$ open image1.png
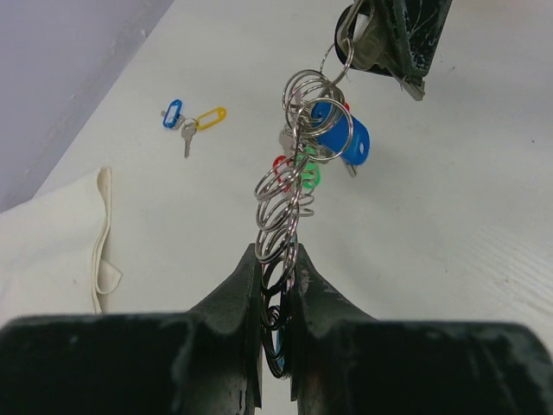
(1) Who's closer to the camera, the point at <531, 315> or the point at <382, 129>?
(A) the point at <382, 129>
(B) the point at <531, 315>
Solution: B
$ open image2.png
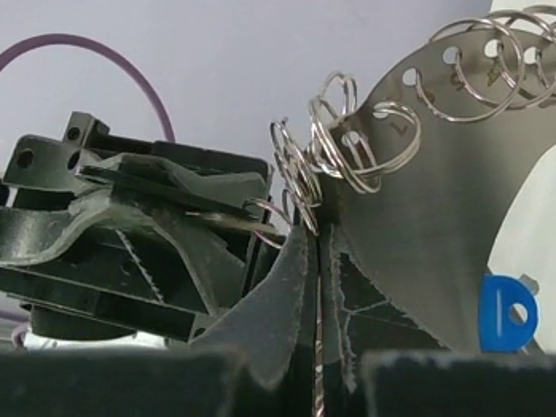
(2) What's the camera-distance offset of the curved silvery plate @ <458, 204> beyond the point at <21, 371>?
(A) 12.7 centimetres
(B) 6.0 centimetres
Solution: A
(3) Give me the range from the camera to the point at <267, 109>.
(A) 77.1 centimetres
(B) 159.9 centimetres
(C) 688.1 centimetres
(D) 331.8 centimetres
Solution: A
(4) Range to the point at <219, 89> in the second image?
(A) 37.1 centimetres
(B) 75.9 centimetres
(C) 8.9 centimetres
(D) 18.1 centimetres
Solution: B
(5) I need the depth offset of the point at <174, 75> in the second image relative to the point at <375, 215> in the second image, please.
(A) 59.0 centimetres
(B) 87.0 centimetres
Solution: A
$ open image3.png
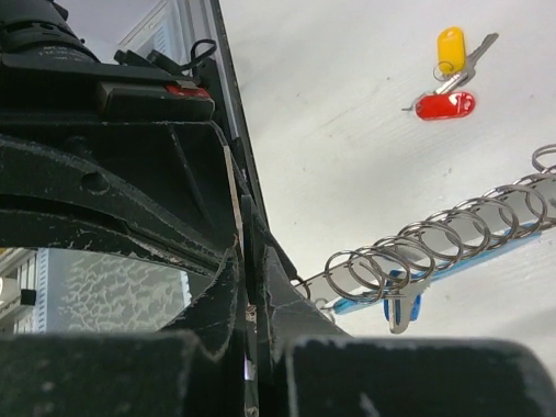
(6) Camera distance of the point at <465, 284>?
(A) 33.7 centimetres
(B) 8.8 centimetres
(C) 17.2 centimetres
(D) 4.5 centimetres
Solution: A
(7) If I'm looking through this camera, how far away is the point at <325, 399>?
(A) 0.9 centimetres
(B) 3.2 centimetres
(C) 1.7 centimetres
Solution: B
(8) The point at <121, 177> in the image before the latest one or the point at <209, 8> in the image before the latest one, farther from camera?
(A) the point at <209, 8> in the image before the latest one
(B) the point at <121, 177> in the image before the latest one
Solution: A
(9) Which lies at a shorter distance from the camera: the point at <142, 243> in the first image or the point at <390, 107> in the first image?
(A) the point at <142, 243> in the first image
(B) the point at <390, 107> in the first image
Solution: B
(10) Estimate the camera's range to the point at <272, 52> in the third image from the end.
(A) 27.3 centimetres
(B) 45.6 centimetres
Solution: B
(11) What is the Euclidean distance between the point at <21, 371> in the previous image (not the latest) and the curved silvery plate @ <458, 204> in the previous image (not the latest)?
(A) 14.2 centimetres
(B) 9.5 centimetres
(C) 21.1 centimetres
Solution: A
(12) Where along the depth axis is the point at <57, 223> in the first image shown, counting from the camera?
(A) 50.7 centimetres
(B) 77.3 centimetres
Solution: A
